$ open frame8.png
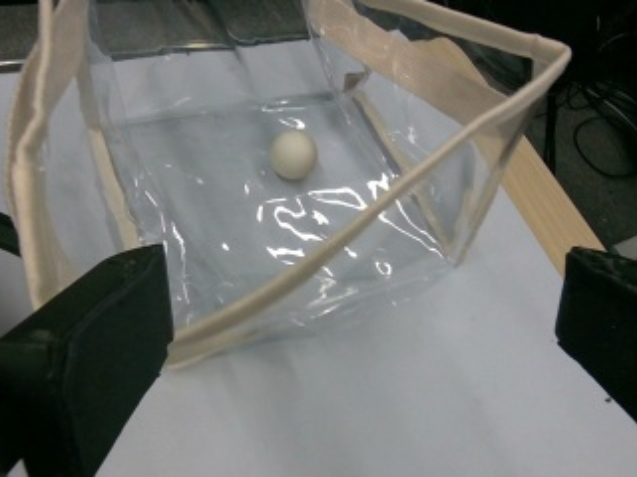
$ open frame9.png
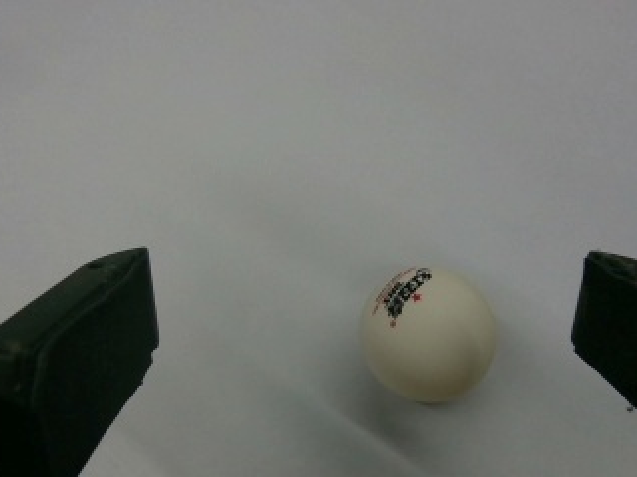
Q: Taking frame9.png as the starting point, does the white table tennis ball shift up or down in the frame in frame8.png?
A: Up
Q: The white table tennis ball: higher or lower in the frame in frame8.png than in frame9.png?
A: Higher
